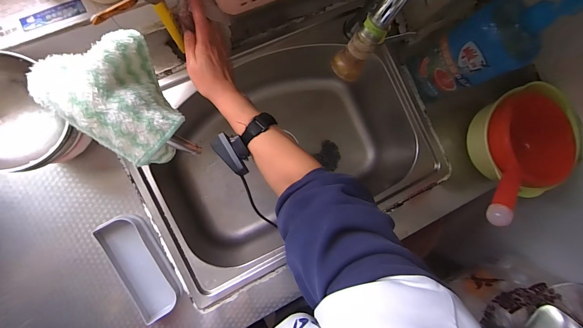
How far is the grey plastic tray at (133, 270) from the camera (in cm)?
50.6
